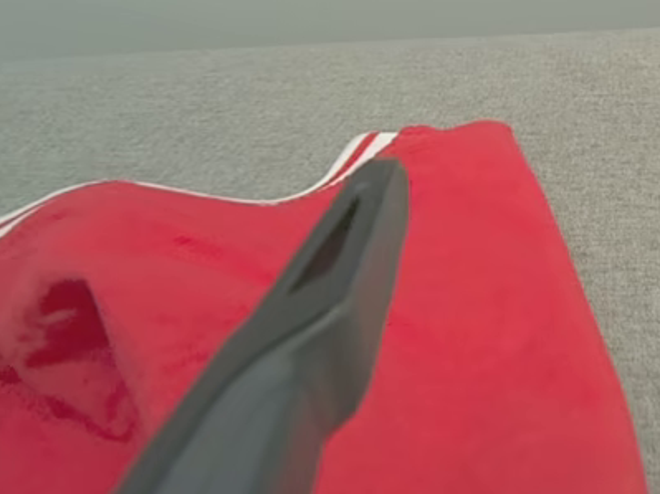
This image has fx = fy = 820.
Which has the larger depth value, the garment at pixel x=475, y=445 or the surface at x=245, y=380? The garment at pixel x=475, y=445.
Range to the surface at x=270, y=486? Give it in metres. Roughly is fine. 0.08 metres.
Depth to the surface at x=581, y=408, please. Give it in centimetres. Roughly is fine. 19 centimetres.
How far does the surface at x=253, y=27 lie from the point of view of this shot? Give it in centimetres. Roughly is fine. 65 centimetres.
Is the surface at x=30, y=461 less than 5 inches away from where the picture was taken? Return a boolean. False
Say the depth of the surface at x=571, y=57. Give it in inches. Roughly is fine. 13 inches.
